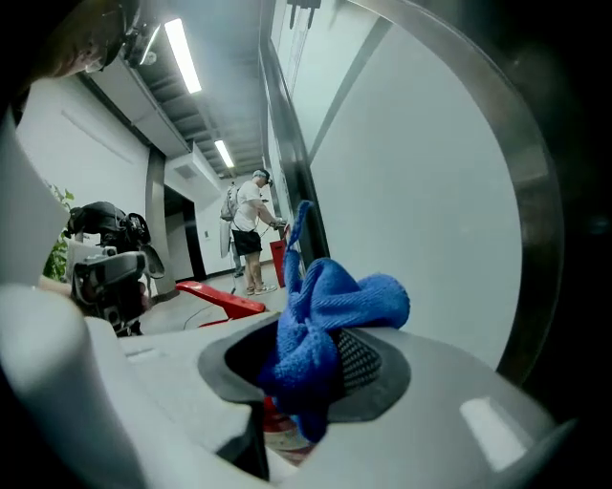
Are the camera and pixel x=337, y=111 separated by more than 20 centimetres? yep
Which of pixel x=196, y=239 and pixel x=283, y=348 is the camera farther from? pixel x=196, y=239
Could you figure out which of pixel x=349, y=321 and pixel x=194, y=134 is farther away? pixel x=194, y=134
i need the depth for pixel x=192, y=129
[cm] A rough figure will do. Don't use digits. two hundred twenty-one centimetres
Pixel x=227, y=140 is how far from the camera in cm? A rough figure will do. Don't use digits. two hundred ninety-six centimetres
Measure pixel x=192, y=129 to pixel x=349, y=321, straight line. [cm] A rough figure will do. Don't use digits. four hundred twenty-eight centimetres
